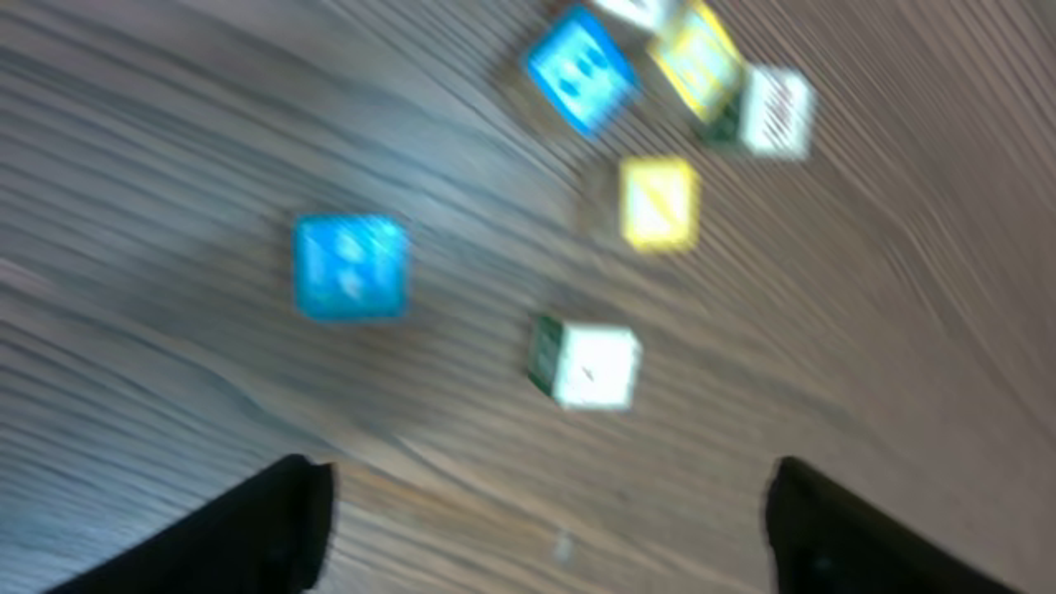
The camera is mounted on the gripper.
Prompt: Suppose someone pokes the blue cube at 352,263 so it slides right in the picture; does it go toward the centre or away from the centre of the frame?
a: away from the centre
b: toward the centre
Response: b

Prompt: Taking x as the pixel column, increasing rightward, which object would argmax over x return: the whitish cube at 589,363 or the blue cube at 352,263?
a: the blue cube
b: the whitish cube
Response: b

